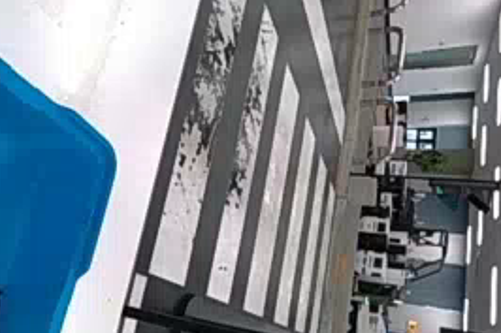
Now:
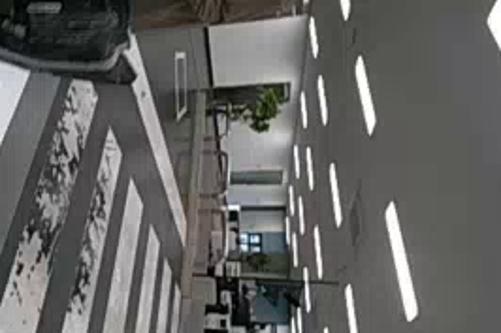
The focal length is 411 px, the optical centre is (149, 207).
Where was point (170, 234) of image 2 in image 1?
[327, 129]
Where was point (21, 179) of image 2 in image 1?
[179, 68]
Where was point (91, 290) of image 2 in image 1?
[247, 185]
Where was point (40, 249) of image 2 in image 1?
[200, 141]
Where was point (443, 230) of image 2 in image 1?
out of view
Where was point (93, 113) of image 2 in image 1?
out of view
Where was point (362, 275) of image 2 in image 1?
out of view
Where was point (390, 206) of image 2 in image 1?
out of view
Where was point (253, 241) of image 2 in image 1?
[424, 138]
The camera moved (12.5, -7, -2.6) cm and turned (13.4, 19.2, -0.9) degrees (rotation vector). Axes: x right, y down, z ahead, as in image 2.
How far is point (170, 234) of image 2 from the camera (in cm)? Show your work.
Match in image 1: (327, 129)
Lens distortion: small
With the camera's turn undone = (327, 129) rotated by (-13.4, -19.2, 0.9) degrees = (178, 231)
Shift in x = 178 − 170 = 8 px, too small to triangulate
Depth by eye ≈ 605.7 cm
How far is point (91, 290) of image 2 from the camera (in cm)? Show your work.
Match in image 1: (247, 185)
Lens distortion: small
With the camera's turn undone = (247, 185) rotated by (-13.4, -19.2, 0.9) degrees = (107, 283)
Shift in x = 107 − 91 = 16 px
Pixels from centre = 107 − 149 = -42 px
Depth = (focal length × move right − pixels from centre × move ahead) ÷ shift = (411 × 12.5 − (-42) × (-2.6)) ÷ 16 = (5137.5 − 109.2) ÷ 16 = 5028.3 ÷ 16 = 314.3 cm
